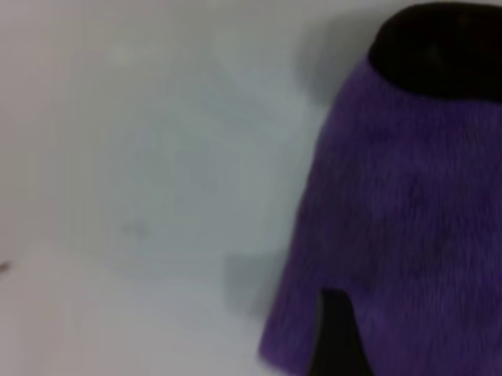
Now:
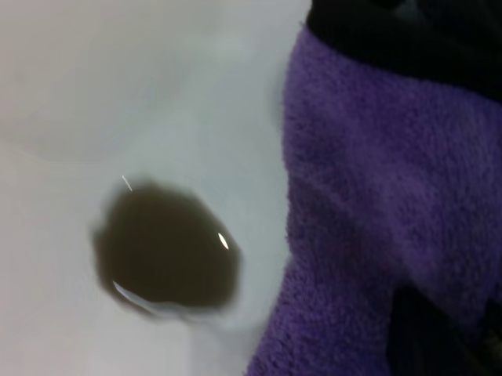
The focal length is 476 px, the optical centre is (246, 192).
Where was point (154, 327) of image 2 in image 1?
out of view
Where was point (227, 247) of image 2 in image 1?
out of view
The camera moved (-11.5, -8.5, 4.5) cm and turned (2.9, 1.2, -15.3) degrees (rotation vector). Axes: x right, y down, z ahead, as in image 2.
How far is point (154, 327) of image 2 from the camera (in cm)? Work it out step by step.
Same point in image 1: out of view, so can't triangulate
Depth ≈ 13.7 cm
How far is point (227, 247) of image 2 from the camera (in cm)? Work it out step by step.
Same point in image 1: out of view, so can't triangulate
Depth ≈ 13.2 cm
